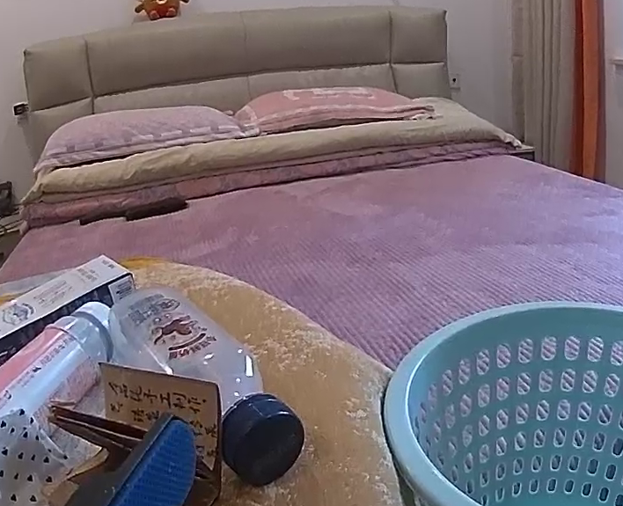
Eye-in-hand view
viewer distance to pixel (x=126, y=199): 156 centimetres
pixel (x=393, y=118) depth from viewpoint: 187 centimetres
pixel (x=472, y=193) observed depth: 140 centimetres
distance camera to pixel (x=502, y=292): 82 centimetres
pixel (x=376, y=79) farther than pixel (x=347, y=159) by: 58 centimetres
